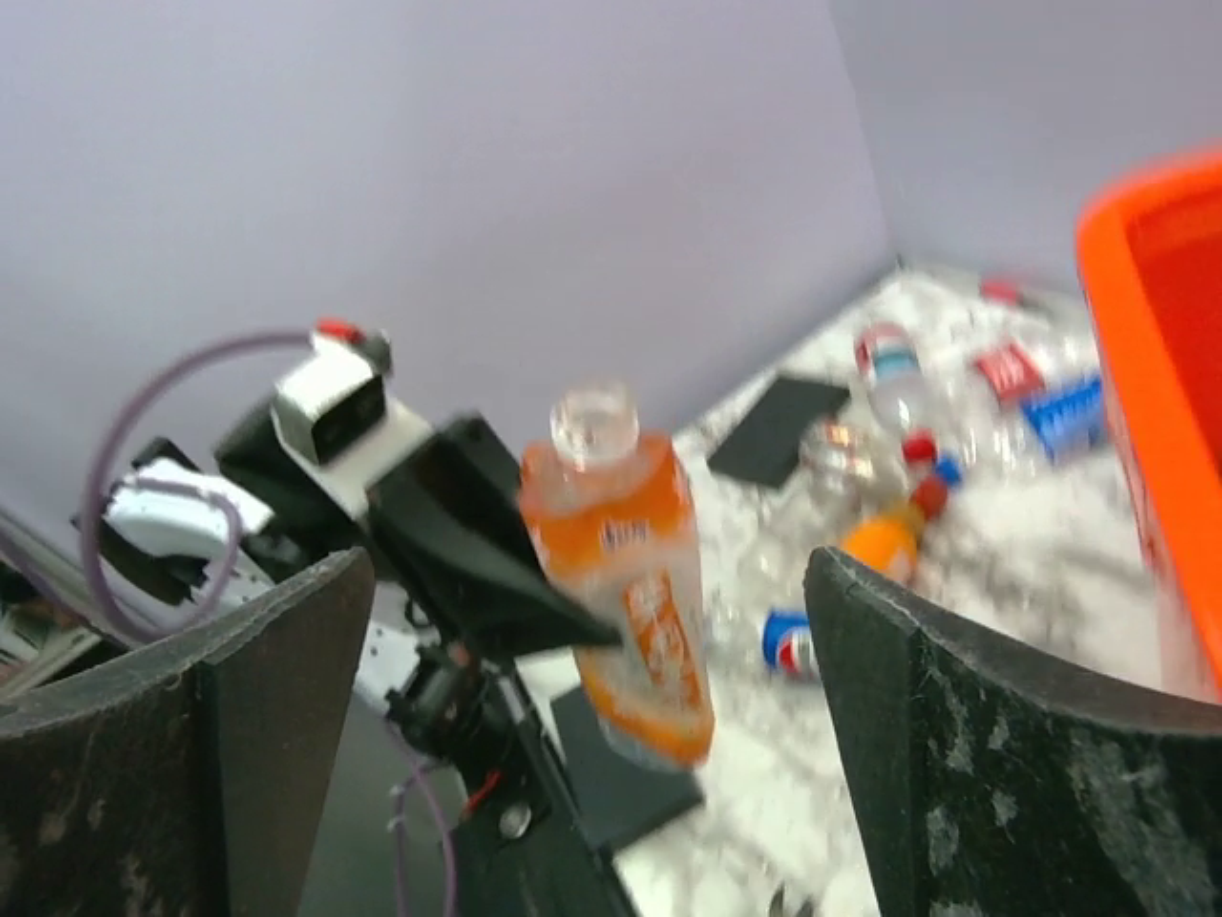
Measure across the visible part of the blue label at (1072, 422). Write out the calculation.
True span: about 5.8 cm
Edge pixels: (1060, 390), (1083, 449)
Apparent span = sqrt((1083 - 1060)^2 + (449 - 390)^2) = 63 px
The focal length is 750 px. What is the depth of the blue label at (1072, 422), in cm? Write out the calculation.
Distance from the camera = focal length * true span / apparent span = 750 * 5.8 / 63 = 69.0 cm
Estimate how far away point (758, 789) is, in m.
0.603
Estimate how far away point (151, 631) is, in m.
0.815
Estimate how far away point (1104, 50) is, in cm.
63.6
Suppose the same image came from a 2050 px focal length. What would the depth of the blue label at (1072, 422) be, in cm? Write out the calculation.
Distance from the camera = focal length * true span / apparent span = 2050 * 5.8 / 63 = 188.7 cm
